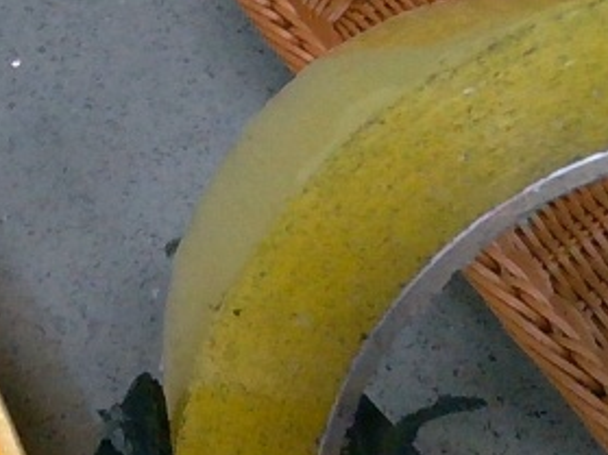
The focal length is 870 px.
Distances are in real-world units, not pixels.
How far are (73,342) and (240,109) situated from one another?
0.411 ft

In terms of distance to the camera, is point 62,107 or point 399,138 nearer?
point 399,138

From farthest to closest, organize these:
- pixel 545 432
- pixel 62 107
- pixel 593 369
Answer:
1. pixel 62 107
2. pixel 545 432
3. pixel 593 369

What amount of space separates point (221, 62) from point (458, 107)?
0.33 m

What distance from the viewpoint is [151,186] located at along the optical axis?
1.230 feet

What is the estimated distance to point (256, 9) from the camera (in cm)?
32.5

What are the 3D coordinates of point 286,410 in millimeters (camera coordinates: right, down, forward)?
(-2, 17, 83)

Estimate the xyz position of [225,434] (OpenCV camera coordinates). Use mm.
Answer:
(-8, 20, 83)

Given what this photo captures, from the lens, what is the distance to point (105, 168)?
0.38 metres

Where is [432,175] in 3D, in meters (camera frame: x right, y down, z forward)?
(0.011, -0.005, 0.080)

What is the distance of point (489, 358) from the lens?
1.100ft

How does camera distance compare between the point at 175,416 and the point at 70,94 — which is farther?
the point at 70,94

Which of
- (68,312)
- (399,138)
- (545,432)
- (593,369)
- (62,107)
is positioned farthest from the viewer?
(62,107)

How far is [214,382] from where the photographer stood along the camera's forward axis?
8.2cm

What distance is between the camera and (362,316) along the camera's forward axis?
3.25 inches

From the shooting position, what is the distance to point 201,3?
1.347 ft

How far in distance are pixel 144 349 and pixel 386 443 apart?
26.9 centimetres

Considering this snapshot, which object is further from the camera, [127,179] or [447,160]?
[127,179]

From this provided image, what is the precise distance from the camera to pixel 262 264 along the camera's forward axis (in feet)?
0.26

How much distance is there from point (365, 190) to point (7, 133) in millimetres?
346

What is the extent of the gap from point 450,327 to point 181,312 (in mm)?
258

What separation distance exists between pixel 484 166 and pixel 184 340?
0.110 ft

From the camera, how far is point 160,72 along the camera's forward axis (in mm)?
398
